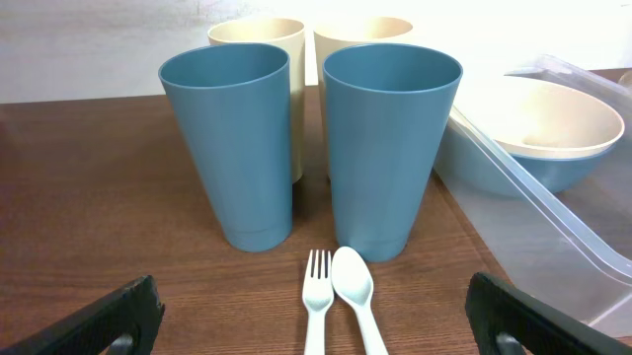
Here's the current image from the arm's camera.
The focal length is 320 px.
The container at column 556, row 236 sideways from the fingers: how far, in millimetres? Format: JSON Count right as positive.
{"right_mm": 156}
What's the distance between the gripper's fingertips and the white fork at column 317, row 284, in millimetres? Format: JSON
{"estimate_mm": 180}
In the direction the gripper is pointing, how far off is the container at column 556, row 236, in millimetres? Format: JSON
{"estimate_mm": 98}
